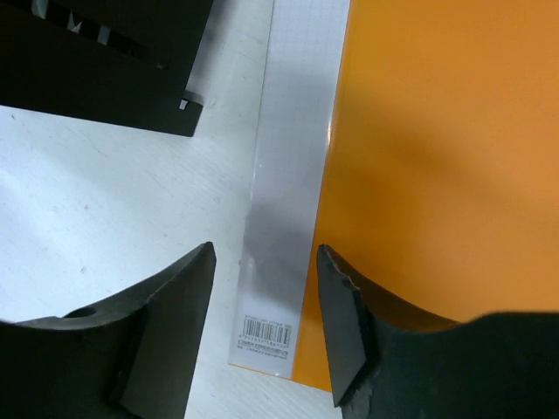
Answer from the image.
What are the components, in inches, of the vector that starts at the fingertips and ends at the white strip? Use camera axes x right, y down, z forward. [0.7, -3.9, 0.2]
What are the components, in inches, of the vector that starts at the fingertips and ends at the barcode label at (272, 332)? Use camera axes x right, y down, z forward. [0.1, 1.9, 1.6]
